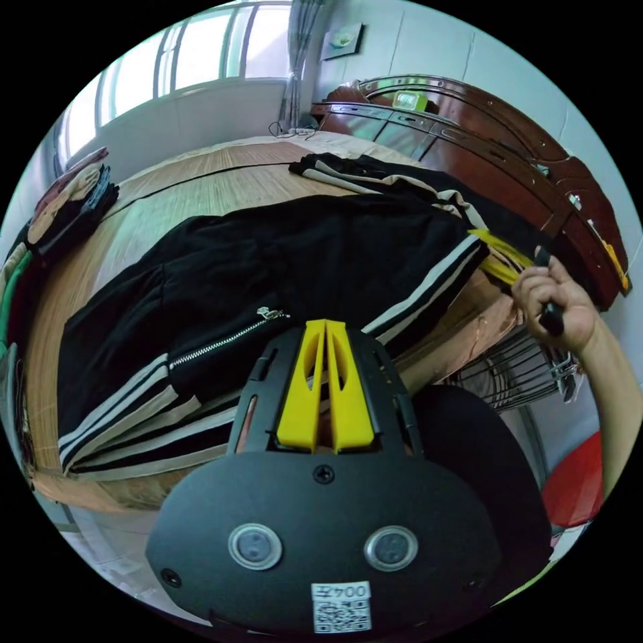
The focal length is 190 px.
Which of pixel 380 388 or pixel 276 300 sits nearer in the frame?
pixel 380 388

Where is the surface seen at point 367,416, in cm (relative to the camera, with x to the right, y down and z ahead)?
(1.7, 3.5, 6.8)

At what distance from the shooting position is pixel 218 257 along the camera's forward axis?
0.16 meters

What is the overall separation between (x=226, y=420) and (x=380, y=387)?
100mm

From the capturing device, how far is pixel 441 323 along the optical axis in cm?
18.6

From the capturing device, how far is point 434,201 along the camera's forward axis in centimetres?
34.6

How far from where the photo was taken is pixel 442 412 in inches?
5.79

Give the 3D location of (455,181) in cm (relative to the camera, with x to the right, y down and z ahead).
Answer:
(42.5, -47.5, 41.0)

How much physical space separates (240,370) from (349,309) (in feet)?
0.32

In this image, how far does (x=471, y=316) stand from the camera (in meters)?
0.20

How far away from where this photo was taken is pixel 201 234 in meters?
0.19

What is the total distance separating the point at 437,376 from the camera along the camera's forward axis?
0.619ft

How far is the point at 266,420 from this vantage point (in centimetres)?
6.5

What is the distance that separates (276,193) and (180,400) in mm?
389

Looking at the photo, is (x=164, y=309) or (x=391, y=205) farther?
(x=391, y=205)

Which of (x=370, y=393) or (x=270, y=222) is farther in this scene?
(x=270, y=222)

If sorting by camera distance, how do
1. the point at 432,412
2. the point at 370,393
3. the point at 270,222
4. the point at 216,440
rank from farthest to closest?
1. the point at 270,222
2. the point at 432,412
3. the point at 216,440
4. the point at 370,393

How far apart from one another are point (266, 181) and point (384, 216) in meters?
0.31

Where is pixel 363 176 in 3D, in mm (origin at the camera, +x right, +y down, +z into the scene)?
(101, -395, 396)

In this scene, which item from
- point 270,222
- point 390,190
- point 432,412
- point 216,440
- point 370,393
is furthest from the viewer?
point 390,190

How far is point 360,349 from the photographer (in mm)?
97

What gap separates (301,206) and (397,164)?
59.9cm

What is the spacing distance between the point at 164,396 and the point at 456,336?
0.894 feet
